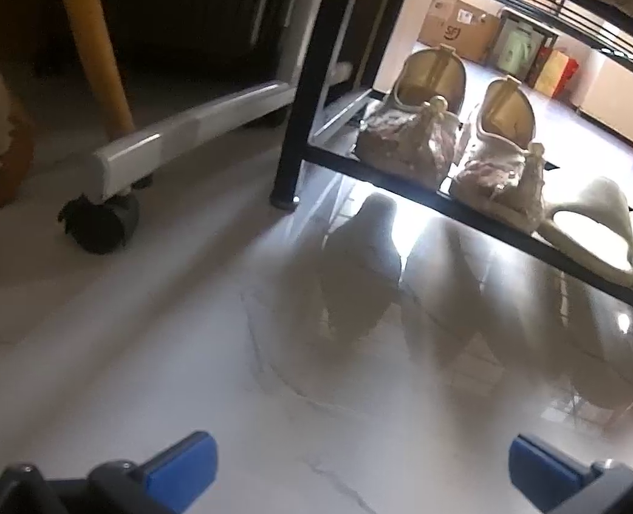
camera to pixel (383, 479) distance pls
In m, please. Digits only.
0.199
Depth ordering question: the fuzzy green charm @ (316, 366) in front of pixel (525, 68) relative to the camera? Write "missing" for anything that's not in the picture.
missing
